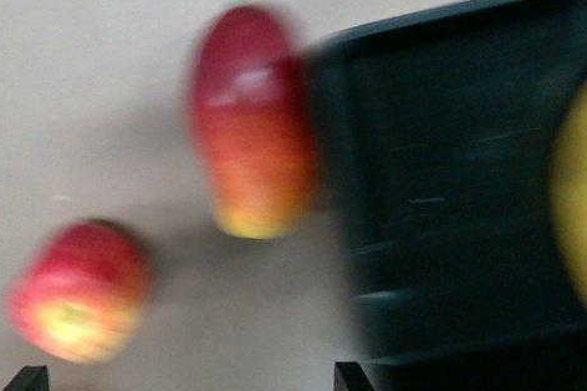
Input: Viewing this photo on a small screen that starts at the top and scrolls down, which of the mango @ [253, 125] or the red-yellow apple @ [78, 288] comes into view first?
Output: the mango
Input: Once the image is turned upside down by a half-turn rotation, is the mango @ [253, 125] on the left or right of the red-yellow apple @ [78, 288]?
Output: left
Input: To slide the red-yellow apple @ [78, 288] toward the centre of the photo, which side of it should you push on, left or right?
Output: left
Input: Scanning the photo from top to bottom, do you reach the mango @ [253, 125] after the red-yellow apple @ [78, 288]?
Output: no
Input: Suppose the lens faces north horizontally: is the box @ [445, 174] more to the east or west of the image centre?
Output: east
